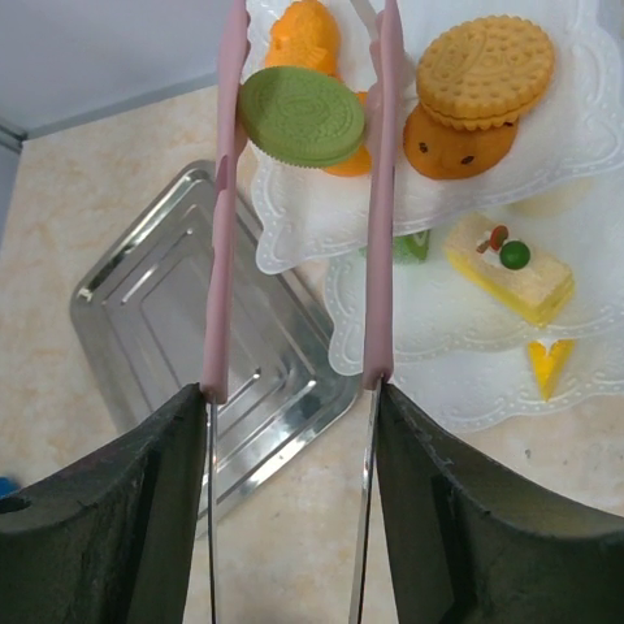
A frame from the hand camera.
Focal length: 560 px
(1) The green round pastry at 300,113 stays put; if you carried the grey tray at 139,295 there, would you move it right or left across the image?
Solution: right
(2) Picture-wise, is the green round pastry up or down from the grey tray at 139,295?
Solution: up
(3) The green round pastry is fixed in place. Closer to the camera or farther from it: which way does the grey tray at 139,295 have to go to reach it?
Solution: closer
